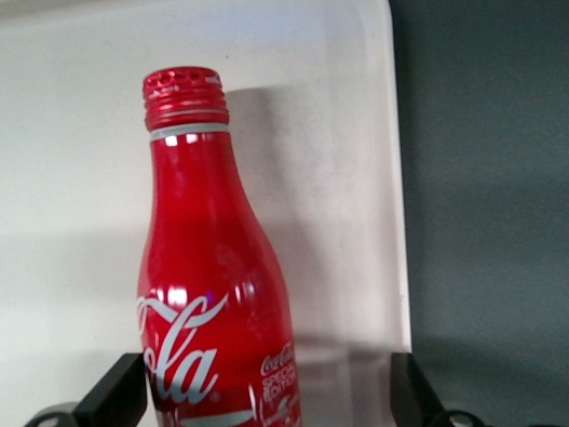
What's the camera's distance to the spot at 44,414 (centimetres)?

9.7 centimetres.

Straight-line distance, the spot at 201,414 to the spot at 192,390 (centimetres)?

0.8 centimetres.

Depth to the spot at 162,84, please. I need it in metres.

0.134 metres.

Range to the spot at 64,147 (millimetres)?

189 millimetres.

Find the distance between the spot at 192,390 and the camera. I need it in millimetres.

126 millimetres.

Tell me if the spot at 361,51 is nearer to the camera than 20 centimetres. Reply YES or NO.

YES.

